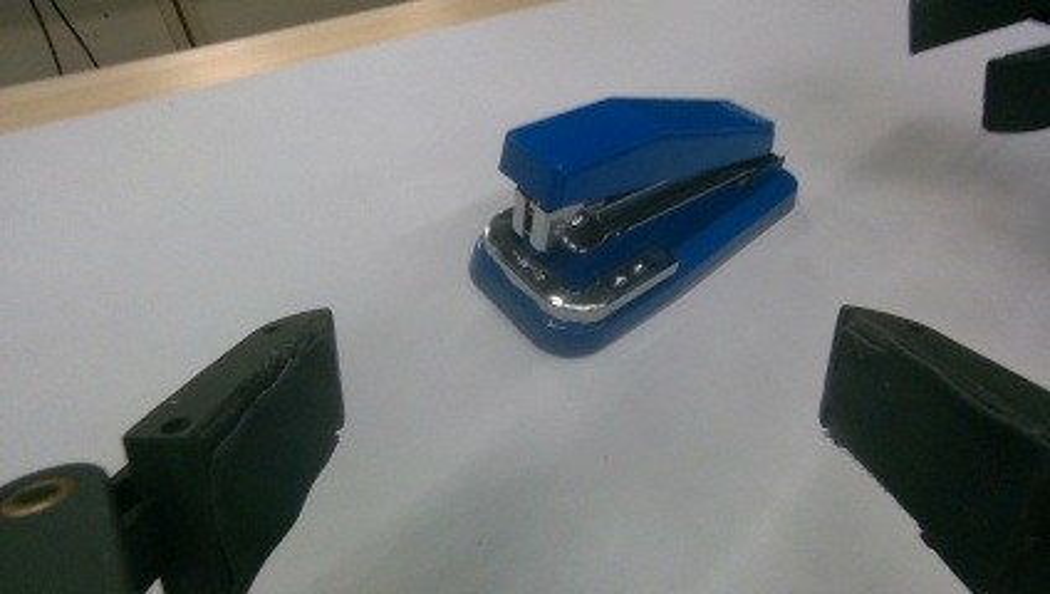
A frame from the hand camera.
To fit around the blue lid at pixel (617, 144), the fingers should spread 2.5 centimeters.
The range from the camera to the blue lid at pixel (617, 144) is 14.5 centimeters.
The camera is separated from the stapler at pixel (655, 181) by 16.3 centimeters.
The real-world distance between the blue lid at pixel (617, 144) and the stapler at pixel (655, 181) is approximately 2.4 centimeters.
